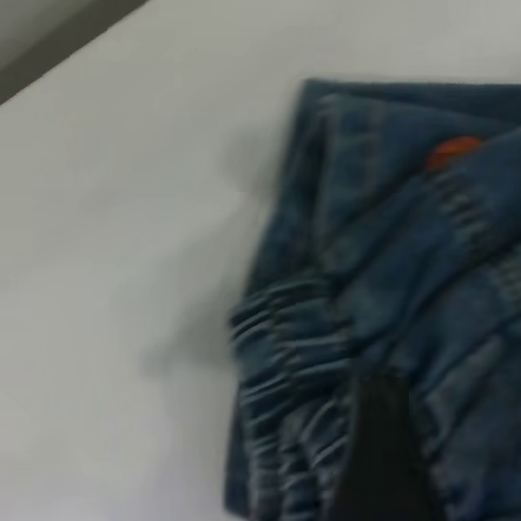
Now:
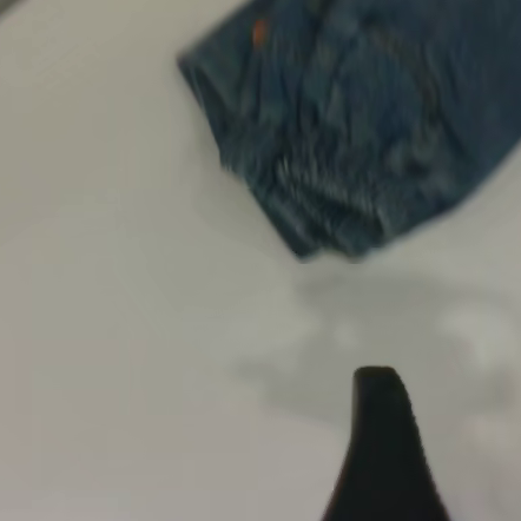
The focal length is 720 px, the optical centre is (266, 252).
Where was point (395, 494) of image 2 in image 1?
on the gripper
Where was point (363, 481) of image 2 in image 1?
on the gripper
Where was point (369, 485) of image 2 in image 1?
on the gripper
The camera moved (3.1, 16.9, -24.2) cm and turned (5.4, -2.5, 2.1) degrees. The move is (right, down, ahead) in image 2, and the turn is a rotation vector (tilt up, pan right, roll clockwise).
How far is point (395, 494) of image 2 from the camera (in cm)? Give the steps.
Match in image 1: it moves with the camera, so can't triangulate
Depth ≈ 8.7 cm
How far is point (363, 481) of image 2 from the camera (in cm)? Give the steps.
Match in image 1: it moves with the camera, so can't triangulate
Depth ≈ 9.0 cm
